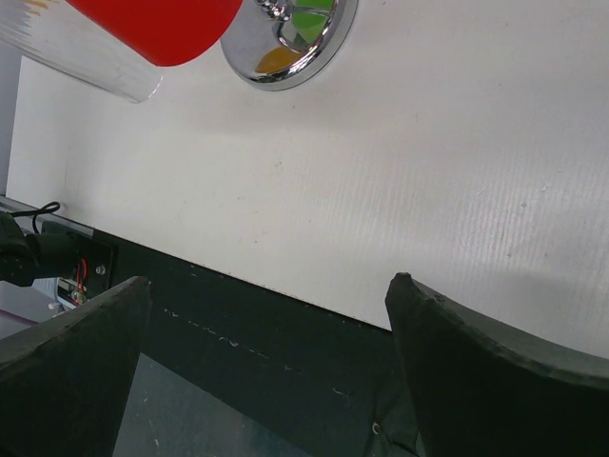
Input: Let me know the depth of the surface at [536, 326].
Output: Approximately 0.283 meters
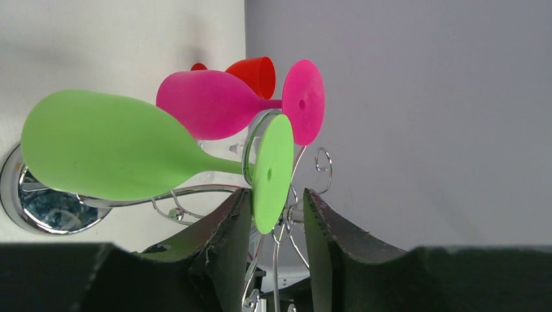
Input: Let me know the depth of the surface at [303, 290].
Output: Approximately 0.498 meters
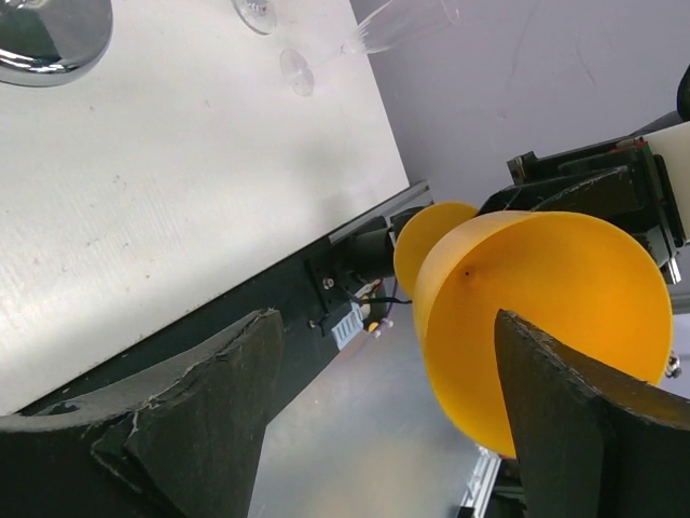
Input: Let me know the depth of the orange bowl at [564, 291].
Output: Approximately 0.176 meters
